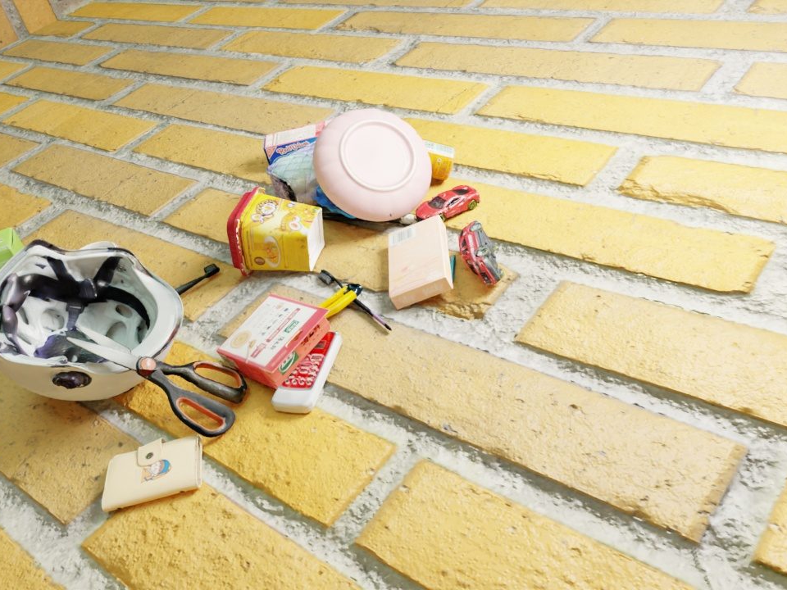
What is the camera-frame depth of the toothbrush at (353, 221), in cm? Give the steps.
Edges: (323, 217), (418, 220)
Actual size parallel to the image plane ~ 15.4 cm
Size in the image = sqrt((418 - 323)**2 + (220 - 217)**2) = 95 px
Focal length ~ 750 px
Depth = focal length * actual size / size in the image = 750 * 15.4 / 95 = 121.6 cm
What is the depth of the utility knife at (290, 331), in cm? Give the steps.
Edges: (346, 288), (259, 382)
Actual size parallel to the image plane ~ 17.5 cm
Size in the image = sqrt((346 - 259)**2 + (382 - 288)**2) = 128 px
Depth = focal length * actual size / size in the image = 750 * 17.5 / 128 = 102.5 cm
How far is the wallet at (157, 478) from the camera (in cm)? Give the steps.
Edges: (104, 483), (202, 457)
Actual size parallel to the image plane ~ 11.9 cm
Size in the image = sqrt((202 - 104)**2 + (483 - 457)**2) = 101 px
Depth = focal length * actual size / size in the image = 750 * 11.9 / 101 = 88.4 cm
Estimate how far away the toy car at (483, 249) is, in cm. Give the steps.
Edges: (464, 227), (496, 283)
Actual size parallel to the image plane ~ 8.9 cm
Size in the image = sqrt((496 - 464)**2 + (283 - 227)**2) = 64 px
Depth = focal length * actual size / size in the image = 750 * 8.9 / 64 = 104.3 cm
